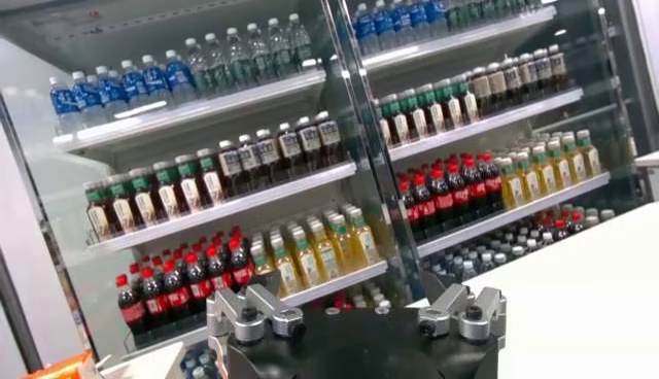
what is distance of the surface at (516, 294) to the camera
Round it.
around 60 cm
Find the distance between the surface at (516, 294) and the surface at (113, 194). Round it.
around 113 cm
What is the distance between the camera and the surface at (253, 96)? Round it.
around 115 cm
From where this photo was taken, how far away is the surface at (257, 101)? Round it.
around 120 cm
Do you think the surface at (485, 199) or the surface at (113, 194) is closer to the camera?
the surface at (113, 194)
